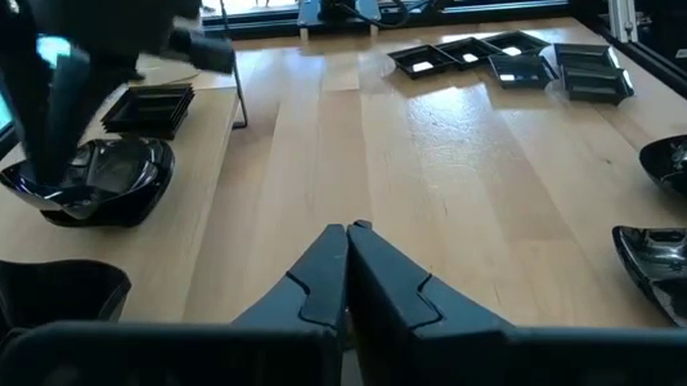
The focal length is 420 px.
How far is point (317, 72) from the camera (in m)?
0.558
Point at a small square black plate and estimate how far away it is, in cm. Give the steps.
Pixel: (422, 62)
Endpoints: (399, 66), (447, 55)
Apparent span = sqrt((447 - 399)^2 + (66 - 55)^2) = 49 px
True span ≈ 6.6 cm
Distance from the camera = focal length * true span / apparent span = 420 * 6.6 / 49 = 56.6 cm
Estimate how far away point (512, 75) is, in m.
0.477
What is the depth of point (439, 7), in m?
0.644
